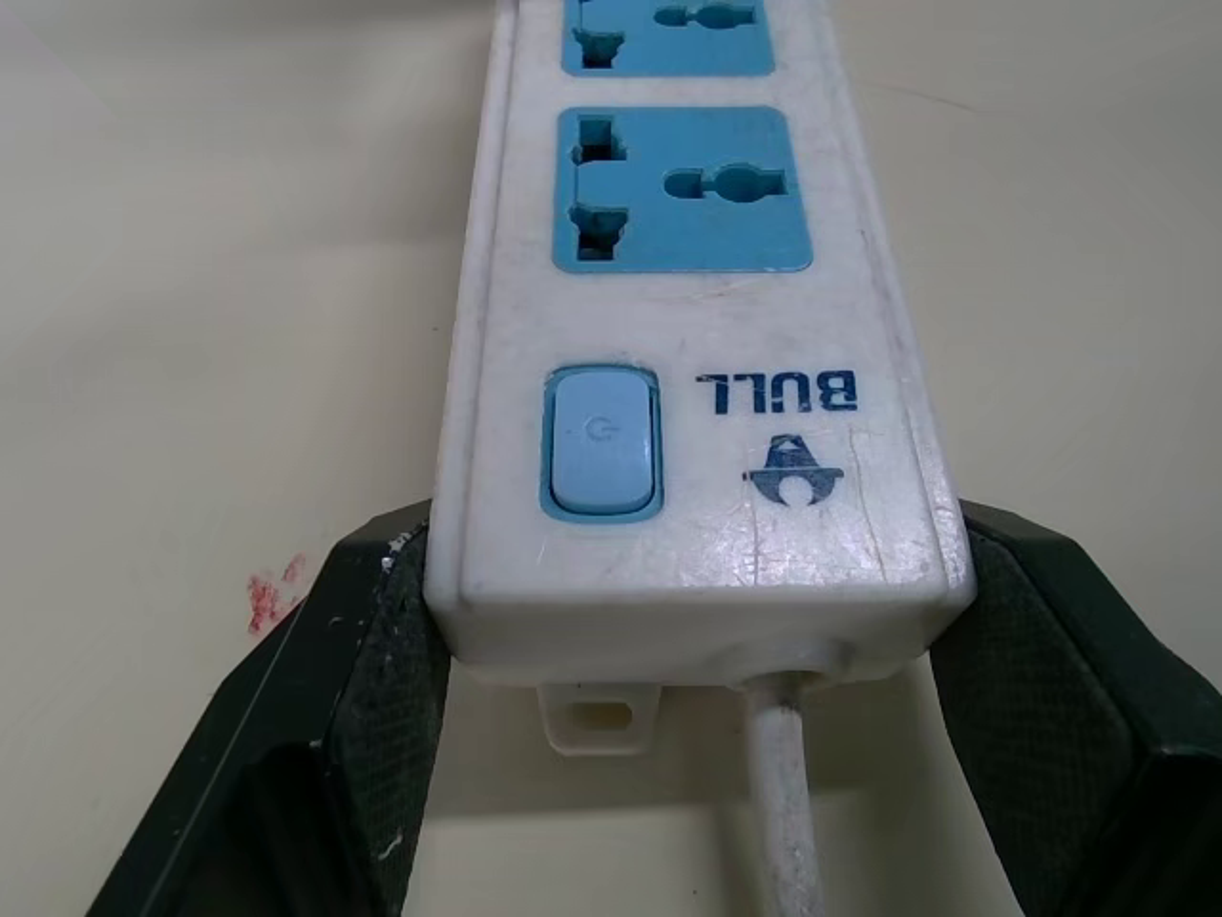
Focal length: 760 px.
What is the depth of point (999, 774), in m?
0.074
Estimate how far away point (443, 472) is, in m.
0.082
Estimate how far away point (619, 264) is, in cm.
9.7
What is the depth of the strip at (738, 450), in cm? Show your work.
True size ≈ 5.6 cm
Opposite edges: (445, 414), (947, 476)
Size in the image = √((947 − 445)² + (476 − 414)²) = 506 px
Distance = focal length × true size ÷ size in the image = 760 × 5.6 ÷ 506 = 8.4 cm
